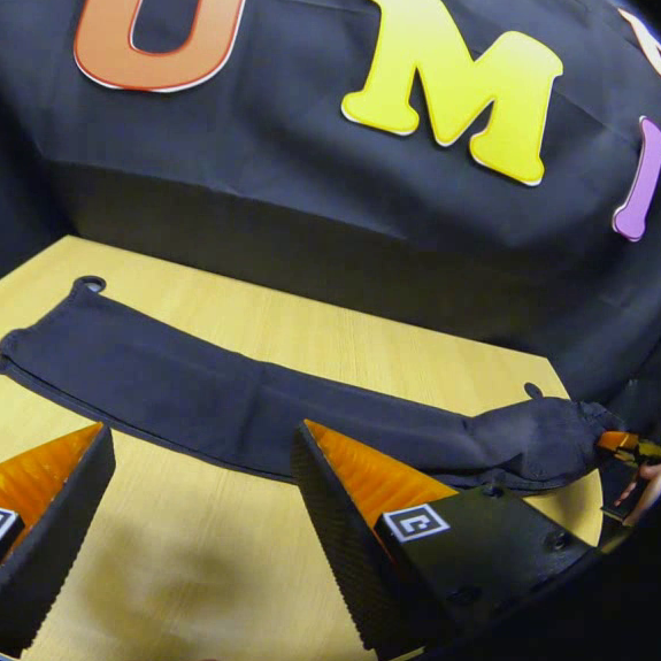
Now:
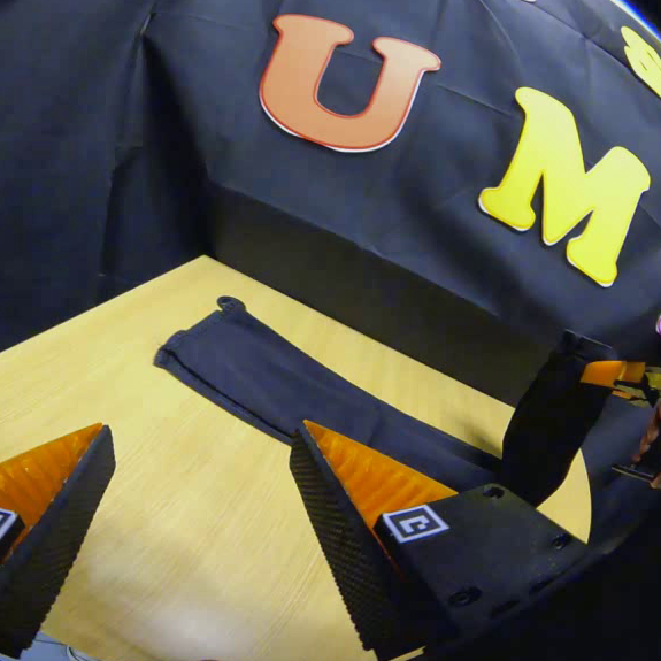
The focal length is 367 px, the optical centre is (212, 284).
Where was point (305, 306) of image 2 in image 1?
[181, 266]
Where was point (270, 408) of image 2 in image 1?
[119, 400]
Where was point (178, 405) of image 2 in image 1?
[17, 414]
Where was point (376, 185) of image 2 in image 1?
[217, 118]
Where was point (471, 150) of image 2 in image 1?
[321, 56]
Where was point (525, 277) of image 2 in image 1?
[424, 187]
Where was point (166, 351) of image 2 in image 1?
[2, 356]
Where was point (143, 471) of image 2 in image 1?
out of view
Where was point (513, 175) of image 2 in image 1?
[378, 74]
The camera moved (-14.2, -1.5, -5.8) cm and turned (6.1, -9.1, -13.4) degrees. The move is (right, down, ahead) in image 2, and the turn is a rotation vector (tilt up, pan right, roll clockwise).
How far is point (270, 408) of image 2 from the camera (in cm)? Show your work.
Match in image 1: (119, 400)
Lens distortion: too large to triangulate
Estimated depth ≈ 40.8 cm
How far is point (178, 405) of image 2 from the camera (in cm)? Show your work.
Match in image 1: (17, 414)
Lens distortion: too large to triangulate
Estimated depth ≈ 39.2 cm
